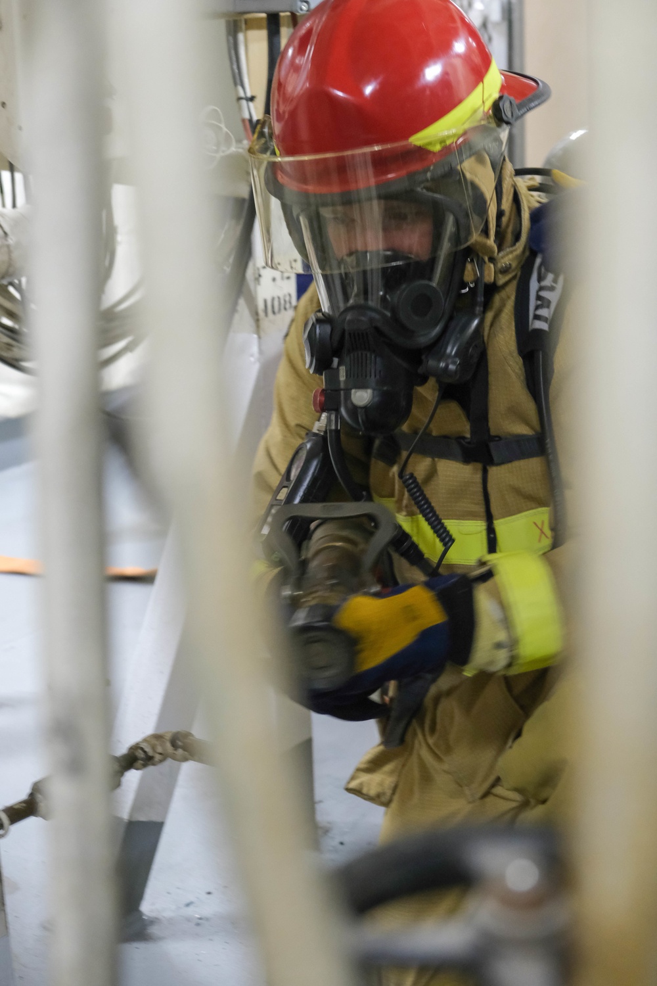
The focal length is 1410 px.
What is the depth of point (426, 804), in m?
1.302
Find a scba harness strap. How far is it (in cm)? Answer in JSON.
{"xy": [538, 376], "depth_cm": 123.1}
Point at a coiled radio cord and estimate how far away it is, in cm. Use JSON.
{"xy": [422, 496], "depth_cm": 128.2}
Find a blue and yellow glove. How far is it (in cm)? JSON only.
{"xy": [383, 645], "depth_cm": 114.1}
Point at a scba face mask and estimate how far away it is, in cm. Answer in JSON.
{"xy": [381, 260], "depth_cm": 122.0}
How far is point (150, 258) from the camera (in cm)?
66.2
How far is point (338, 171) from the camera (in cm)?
119.8
